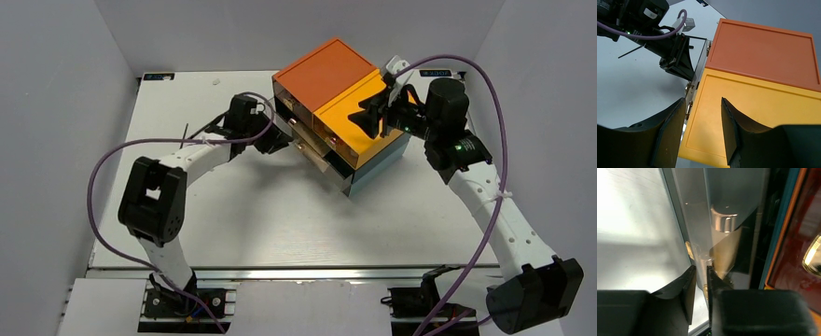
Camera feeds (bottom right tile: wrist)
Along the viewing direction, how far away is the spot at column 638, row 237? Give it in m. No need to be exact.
It's about 0.19 metres away.

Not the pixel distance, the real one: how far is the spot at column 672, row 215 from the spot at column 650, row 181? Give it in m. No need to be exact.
I get 0.06 metres.

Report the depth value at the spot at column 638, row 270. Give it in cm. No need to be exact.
21 centimetres or so.

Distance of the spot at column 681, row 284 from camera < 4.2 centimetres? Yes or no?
no

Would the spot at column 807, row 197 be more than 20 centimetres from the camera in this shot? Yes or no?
no

